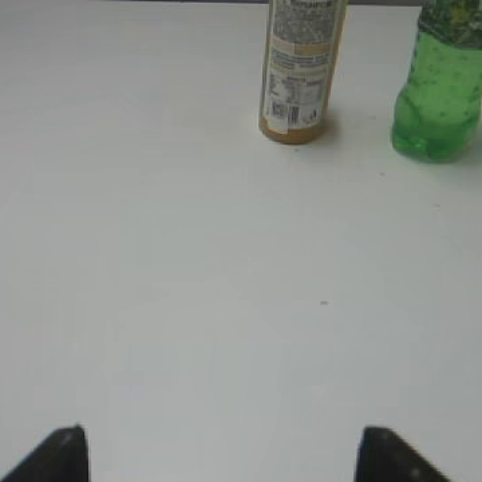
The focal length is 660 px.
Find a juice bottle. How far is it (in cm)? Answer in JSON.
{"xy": [299, 81], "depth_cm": 47.1}
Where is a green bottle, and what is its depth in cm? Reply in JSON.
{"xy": [446, 81], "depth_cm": 45.0}
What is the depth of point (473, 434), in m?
0.365
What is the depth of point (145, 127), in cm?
53.0
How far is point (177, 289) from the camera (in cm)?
42.9
